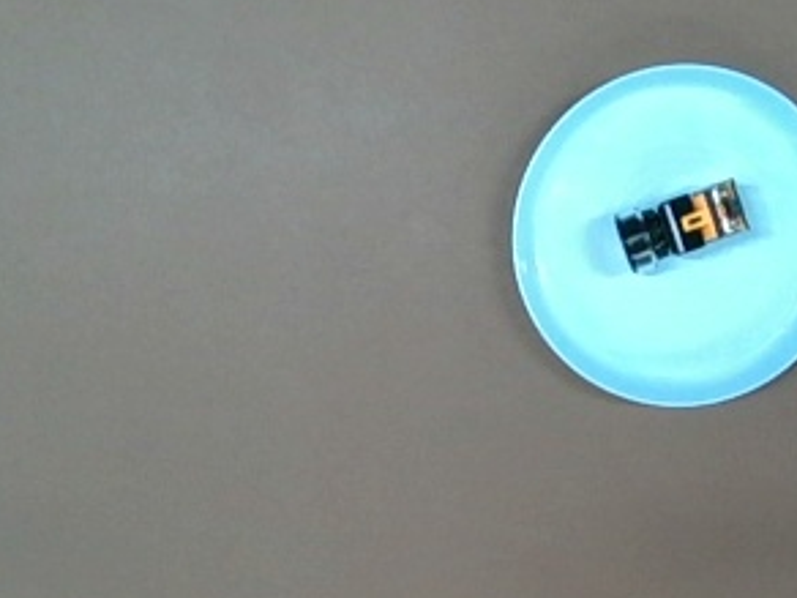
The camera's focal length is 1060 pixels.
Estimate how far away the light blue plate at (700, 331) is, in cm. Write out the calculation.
Physical span ≈ 18.4 cm
Edges: (683, 66), (683, 405)
Span in the image = 405 − 66 = 339 px
Depth = focal length × physical span ÷ span in the image = 1060 × 18.4 ÷ 339 = 57.5 cm
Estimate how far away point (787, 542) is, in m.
0.626
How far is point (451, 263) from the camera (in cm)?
60.2
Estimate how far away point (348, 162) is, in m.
0.593
